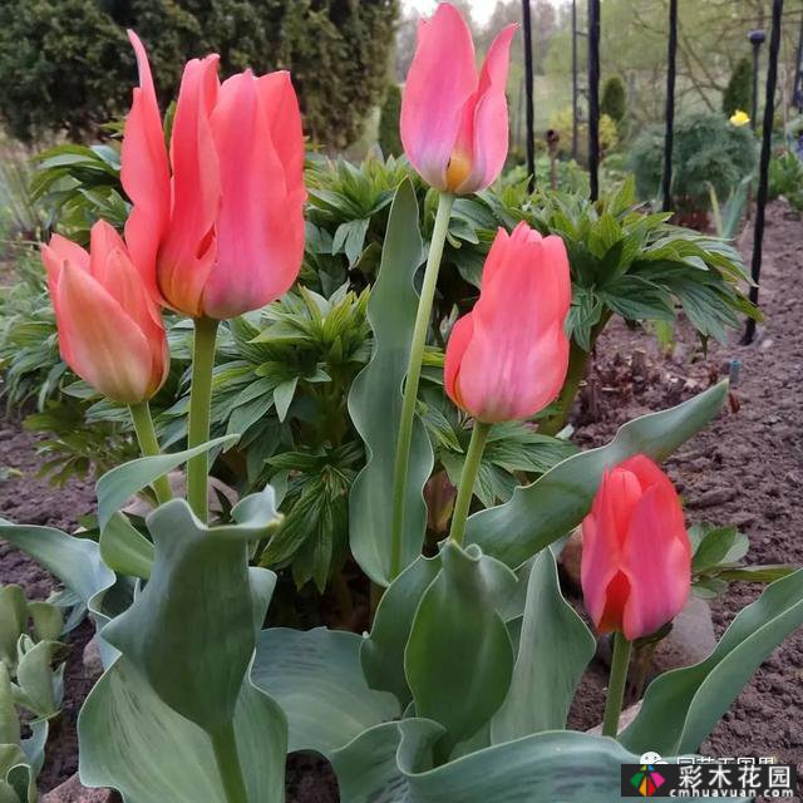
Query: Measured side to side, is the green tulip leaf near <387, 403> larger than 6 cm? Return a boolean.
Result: false
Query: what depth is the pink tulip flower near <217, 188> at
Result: approx. 38.9 cm
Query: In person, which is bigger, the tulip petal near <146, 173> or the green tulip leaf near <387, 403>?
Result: the green tulip leaf
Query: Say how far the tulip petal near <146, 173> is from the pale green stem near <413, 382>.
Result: approx. 13.8 cm
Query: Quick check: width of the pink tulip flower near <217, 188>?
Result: approx. 5.5 cm
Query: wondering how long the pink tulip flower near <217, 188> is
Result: approx. 8.3 cm
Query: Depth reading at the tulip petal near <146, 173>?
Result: approx. 39.4 cm
